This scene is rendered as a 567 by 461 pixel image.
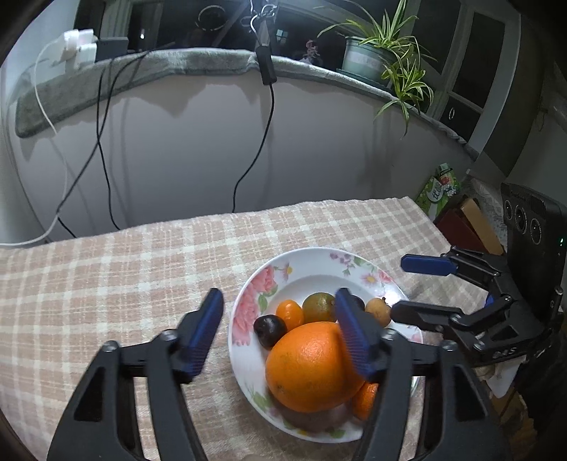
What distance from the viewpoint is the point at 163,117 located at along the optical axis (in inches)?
10.55

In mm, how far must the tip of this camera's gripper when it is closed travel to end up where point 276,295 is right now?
58

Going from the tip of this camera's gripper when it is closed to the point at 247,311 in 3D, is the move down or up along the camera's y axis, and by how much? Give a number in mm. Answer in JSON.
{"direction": "down", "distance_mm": 24}

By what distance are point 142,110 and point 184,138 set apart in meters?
0.09

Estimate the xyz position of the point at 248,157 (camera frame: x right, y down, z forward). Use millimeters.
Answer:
(-58, -146, 388)

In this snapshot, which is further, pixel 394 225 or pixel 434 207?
pixel 434 207

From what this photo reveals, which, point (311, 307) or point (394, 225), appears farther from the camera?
point (394, 225)

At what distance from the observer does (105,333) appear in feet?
0.43

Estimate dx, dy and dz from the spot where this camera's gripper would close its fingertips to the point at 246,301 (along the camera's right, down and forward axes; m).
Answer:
(-0.026, 0.017, 0.033)

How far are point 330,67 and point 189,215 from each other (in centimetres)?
102.3

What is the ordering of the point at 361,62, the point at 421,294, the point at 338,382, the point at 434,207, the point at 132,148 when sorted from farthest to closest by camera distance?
the point at 434,207 > the point at 361,62 > the point at 132,148 > the point at 421,294 > the point at 338,382

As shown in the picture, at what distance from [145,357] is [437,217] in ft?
2.97

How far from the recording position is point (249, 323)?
15.6 centimetres

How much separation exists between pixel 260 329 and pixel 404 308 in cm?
10.7

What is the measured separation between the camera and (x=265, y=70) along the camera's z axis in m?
0.25

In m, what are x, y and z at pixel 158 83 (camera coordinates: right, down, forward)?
(-0.177, -0.222, 0.223)

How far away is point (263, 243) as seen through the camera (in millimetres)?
250

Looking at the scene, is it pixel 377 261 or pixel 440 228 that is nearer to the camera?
pixel 377 261

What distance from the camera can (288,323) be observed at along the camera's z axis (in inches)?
6.53

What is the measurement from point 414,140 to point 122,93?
699 mm

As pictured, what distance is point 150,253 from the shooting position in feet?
0.67

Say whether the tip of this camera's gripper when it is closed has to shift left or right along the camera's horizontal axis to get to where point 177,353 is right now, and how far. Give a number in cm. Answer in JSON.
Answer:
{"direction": "left", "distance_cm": 3.8}

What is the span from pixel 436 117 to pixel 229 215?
2.10m

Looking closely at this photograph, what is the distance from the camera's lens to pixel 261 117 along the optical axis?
336 millimetres

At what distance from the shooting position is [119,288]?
0.17 meters

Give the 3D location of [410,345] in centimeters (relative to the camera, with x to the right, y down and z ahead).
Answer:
(5.2, 4.3, 6.6)

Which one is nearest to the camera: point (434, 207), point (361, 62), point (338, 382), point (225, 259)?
point (338, 382)
